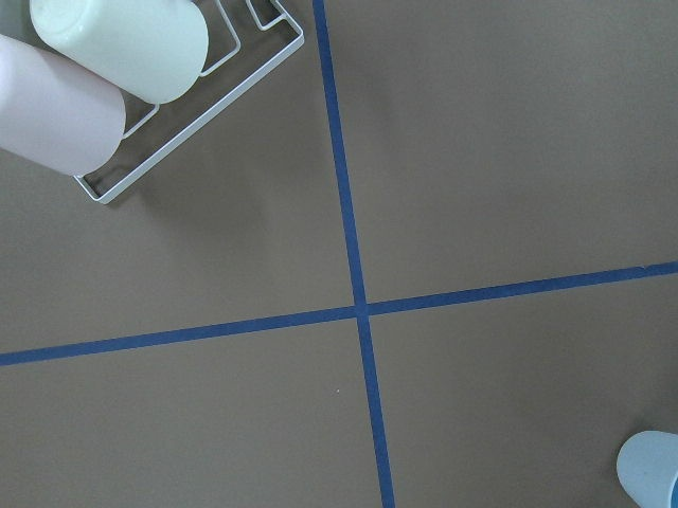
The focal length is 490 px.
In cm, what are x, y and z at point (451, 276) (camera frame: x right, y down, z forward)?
(9.3, 1.7, 40.9)

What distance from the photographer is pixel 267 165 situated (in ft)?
1.38

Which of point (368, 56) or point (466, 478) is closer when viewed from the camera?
point (466, 478)

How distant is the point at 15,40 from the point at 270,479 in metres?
0.35

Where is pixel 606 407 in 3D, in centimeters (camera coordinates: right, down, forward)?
(21.5, 12.2, 39.7)

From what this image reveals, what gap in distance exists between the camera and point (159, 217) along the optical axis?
1.379 ft

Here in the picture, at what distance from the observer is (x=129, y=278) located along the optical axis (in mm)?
417

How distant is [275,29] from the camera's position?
0.43 metres

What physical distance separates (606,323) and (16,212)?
19.93 inches

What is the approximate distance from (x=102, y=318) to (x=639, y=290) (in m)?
0.45

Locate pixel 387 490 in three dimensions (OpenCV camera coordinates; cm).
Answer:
(3.8, 18.9, 39.8)

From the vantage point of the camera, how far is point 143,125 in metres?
0.43

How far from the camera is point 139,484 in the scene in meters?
0.40

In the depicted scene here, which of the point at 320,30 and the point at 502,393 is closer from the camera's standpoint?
the point at 502,393

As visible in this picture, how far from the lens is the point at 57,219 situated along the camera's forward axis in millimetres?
423

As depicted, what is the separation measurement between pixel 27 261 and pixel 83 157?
154mm

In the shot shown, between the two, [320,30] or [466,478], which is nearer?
[466,478]

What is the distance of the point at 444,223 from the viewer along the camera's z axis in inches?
16.24

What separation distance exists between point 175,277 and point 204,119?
5.42 inches

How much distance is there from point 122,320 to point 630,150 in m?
0.45

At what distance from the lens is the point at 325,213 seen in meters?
0.42
